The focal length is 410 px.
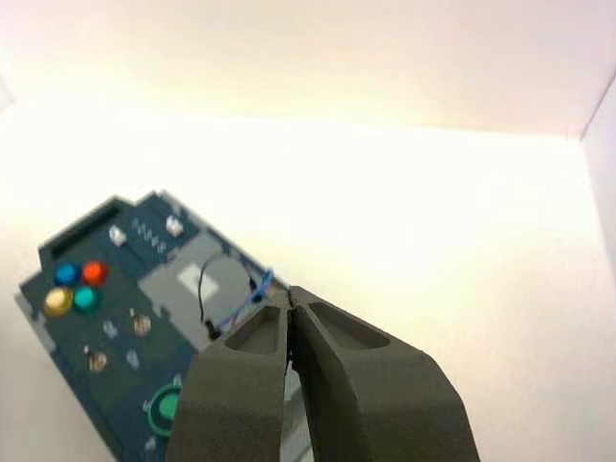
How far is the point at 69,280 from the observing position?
433mm

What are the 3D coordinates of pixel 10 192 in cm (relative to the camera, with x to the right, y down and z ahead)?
(-52.5, -6.9, 66.7)

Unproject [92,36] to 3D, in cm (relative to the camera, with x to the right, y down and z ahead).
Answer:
(-38.1, -34.7, 68.4)

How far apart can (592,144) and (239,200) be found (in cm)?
51.1

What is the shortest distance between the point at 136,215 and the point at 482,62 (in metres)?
0.521

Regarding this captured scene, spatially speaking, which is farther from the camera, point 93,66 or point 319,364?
point 93,66

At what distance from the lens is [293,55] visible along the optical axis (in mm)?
644

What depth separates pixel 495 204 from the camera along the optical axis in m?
0.592

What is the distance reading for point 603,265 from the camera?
521 mm

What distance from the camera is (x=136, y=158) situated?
70.5 cm

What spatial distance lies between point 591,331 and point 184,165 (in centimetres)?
60.2

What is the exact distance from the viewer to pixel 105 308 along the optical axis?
16.39 inches

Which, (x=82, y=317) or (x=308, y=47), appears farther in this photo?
(x=308, y=47)

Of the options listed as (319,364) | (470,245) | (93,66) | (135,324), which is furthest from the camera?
(93,66)

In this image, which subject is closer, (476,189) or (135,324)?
(135,324)

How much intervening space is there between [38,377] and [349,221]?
441 mm

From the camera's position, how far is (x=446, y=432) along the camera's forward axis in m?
0.073

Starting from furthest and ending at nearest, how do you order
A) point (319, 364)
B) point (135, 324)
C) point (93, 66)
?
1. point (93, 66)
2. point (135, 324)
3. point (319, 364)

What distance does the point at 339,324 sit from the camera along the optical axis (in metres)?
0.105

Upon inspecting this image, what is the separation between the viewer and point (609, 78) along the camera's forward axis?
58.8cm

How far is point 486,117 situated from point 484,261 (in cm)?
26.0

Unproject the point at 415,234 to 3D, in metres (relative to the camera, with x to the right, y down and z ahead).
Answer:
(0.142, 0.005, 0.567)

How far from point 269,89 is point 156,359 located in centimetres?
49.6
